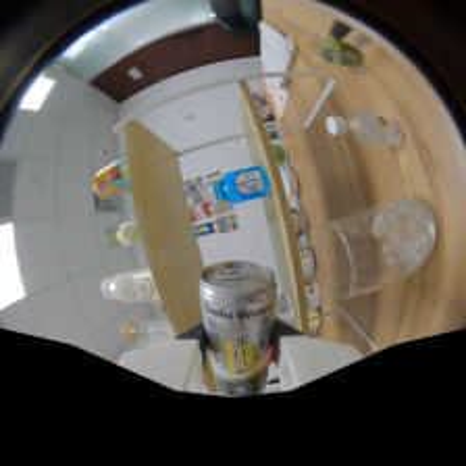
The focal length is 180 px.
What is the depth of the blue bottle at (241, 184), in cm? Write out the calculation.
Actual size ~ 3.5 cm
Opposite edges: (238, 171), (245, 199)
Size in pixels = sqrt((245 - 238)**2 + (199 - 171)**2) = 29 px
Depth = focal length * actual size / size in pixels = 180 * 3.5 / 29 = 21.7 cm
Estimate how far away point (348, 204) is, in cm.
29.4
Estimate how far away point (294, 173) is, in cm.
58.3
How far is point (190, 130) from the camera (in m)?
1.974
